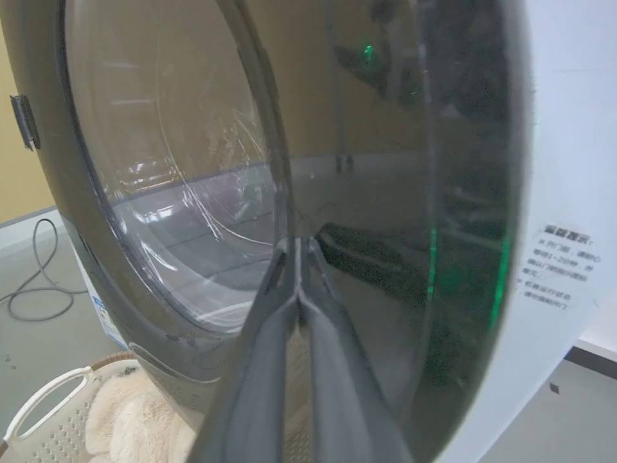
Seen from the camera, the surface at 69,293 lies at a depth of 29.2 in.
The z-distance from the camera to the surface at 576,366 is 27.2 in.
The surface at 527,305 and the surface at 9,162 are 45.5 in apart.
